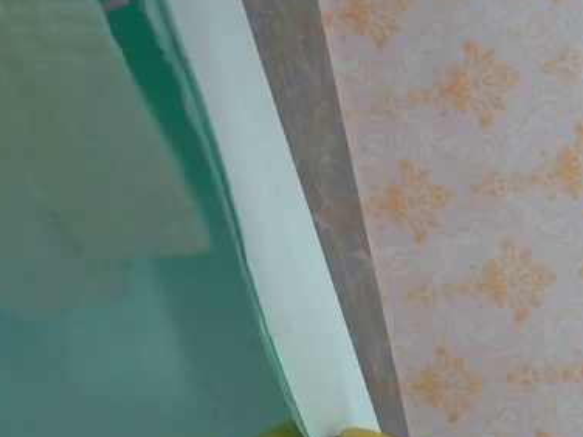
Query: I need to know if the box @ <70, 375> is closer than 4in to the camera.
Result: nope
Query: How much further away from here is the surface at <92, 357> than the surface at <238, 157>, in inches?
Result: 2.4in
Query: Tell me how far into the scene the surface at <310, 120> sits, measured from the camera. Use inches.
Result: 15.3in
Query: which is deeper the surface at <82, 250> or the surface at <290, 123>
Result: the surface at <290, 123>
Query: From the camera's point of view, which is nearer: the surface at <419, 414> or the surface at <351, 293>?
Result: the surface at <351, 293>
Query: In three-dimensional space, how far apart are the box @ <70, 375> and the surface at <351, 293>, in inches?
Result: 10.9in
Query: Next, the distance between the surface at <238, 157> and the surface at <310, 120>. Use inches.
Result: 12.5in
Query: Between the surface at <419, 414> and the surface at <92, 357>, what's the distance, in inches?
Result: 14.8in
